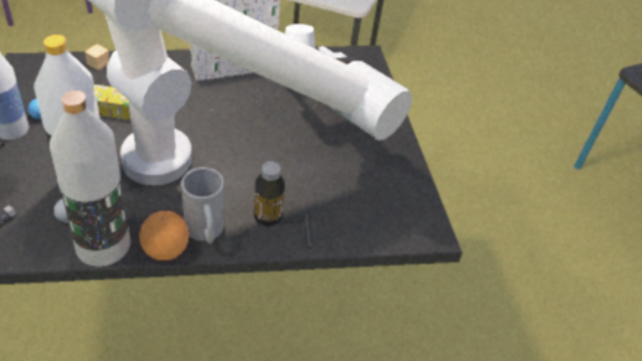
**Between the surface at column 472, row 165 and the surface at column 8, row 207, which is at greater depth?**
The surface at column 472, row 165.

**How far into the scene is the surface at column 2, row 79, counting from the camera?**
Roughly 1065 millimetres.

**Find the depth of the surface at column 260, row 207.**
Roughly 1058 millimetres.

